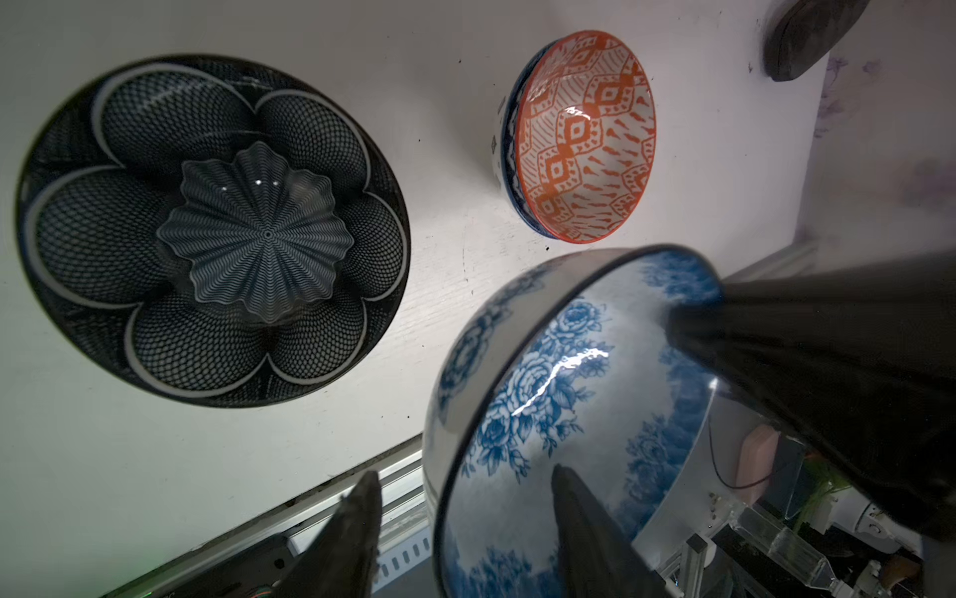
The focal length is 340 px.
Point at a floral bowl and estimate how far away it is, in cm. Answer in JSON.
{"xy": [214, 219], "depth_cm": 14.7}
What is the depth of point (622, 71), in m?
0.22
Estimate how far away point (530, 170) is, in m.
0.26
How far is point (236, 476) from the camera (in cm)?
24.4
